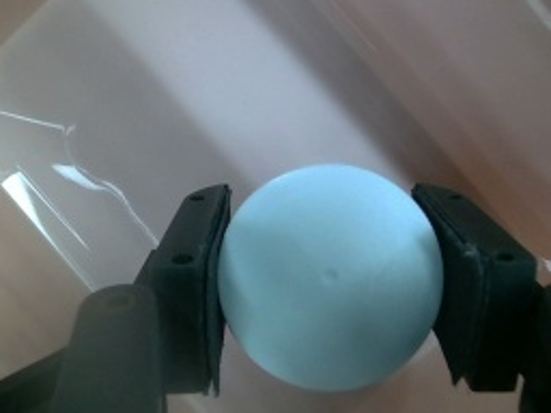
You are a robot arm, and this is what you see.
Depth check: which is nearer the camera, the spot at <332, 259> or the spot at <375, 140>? spot at <332, 259>
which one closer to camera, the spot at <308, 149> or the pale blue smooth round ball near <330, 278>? pale blue smooth round ball near <330, 278>
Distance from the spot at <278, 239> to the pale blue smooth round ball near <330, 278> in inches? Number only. 0.4
